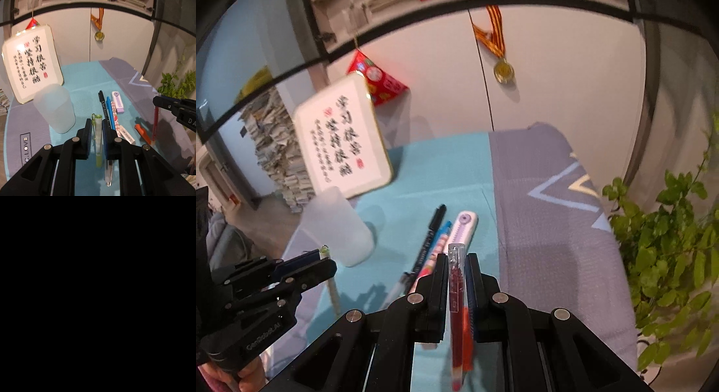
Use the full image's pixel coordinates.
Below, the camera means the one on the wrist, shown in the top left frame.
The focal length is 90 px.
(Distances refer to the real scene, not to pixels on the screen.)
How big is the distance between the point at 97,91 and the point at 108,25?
48.1 cm

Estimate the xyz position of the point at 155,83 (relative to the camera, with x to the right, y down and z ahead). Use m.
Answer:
(0.593, -0.153, 0.810)

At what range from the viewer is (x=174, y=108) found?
0.105 m

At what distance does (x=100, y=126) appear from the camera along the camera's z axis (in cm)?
12.4

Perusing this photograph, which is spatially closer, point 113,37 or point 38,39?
point 38,39

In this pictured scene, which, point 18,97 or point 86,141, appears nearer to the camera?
point 86,141

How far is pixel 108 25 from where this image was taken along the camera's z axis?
1.514 feet

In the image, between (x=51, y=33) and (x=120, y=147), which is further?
(x=51, y=33)

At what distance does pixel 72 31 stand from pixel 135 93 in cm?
49.8

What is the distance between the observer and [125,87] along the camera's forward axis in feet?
1.085

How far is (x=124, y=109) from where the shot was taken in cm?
26.4

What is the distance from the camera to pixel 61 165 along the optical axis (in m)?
0.045

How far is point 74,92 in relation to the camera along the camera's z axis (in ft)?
0.982

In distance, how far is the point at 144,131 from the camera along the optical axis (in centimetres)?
20.4

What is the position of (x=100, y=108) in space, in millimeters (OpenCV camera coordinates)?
(8, 31, 262)

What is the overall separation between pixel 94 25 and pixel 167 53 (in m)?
0.632

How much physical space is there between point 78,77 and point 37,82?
15.8 centimetres
